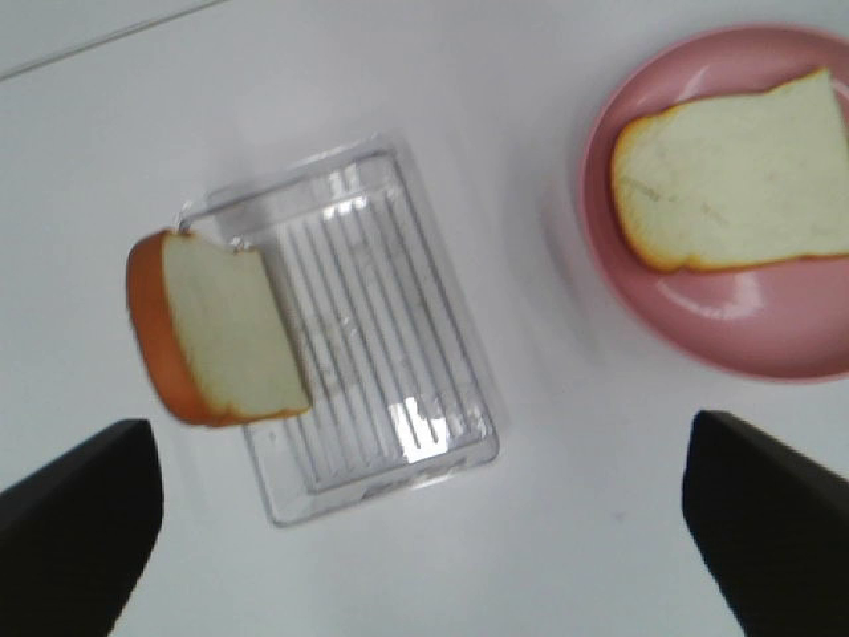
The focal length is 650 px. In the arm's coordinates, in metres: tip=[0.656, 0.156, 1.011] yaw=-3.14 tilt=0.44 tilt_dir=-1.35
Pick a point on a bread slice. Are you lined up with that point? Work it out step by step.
Bread slice: at (732, 179)
Spot straight below the gripper: (457, 373)
Gap right in the picture ≈ 0.154 m
Gap up in the picture ≈ 0.115 m
Picture right, in the arm's axes = (cos(yaw), sin(yaw)) = (cos(-3.14), sin(-3.14)) = (-1.000, -0.002)
Picture up, in the arm's axes = (-sin(yaw), cos(yaw)) = (0.002, -1.000)
Move = gap right × picture right + gap up × picture up = 0.154 × (-1.000, -0.002) + 0.115 × (0.002, -1.000) = (-0.154, -0.115) m
Target = tip + move = (0.656, 0.156) + (-0.154, -0.115) = (0.502, 0.041) m
Distance to move = √((-0.154)² + (-0.115)²) = 0.192 m
Lined up (within 0.02 m)? 0.192 ≥ 0.02, so no
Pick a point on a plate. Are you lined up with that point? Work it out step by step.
Plate: at (771, 321)
Spot straight below the gripper: (457, 373)
Gap right in the picture ≈ 0.181 m
Gap up in the picture ≈ 0.036 m
Picture right, in the arm's axes = (cos(yaw), sin(yaw)) = (cos(-3.14), sin(-3.14)) = (-1.000, -0.002)
Picture up, in the arm's axes = (-sin(yaw), cos(yaw)) = (0.002, -1.000)
Move = gap right × picture right + gap up × picture up = 0.181 × (-1.000, -0.002) + 0.036 × (0.002, -1.000) = (-0.181, -0.036) m
Target = tip + move = (0.656, 0.156) + (-0.181, -0.036) = (0.475, 0.120) m
Distance to move = √((-0.181)² + (-0.036)²) = 0.185 m
Lined up (within 0.02 m)? 0.185 ≥ 0.02, so no
